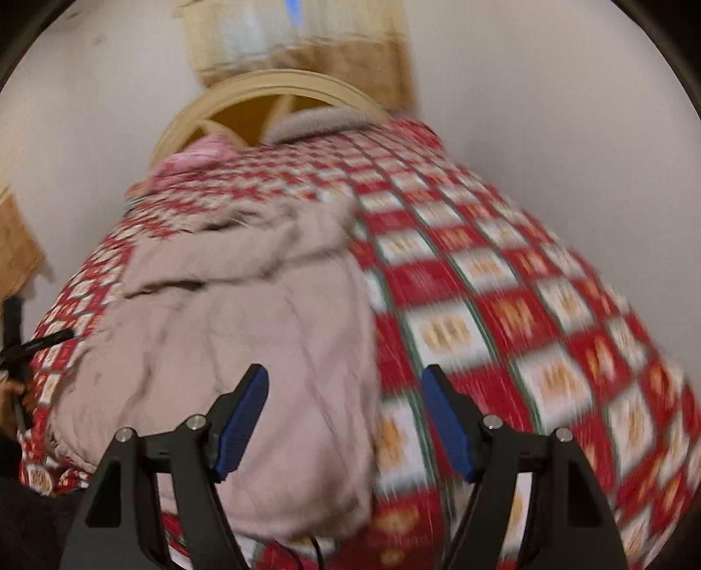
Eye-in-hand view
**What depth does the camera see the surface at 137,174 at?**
~138.3 cm.

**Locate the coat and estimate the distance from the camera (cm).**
246,316, 29.9 cm

